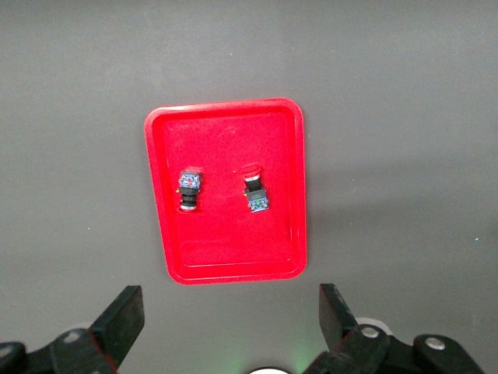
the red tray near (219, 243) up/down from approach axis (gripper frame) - Down 8 centimetres.
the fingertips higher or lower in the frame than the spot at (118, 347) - Higher.
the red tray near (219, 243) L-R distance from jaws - Left 5 centimetres.
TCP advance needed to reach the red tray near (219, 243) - 42 centimetres.
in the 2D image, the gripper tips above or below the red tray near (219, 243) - Below.
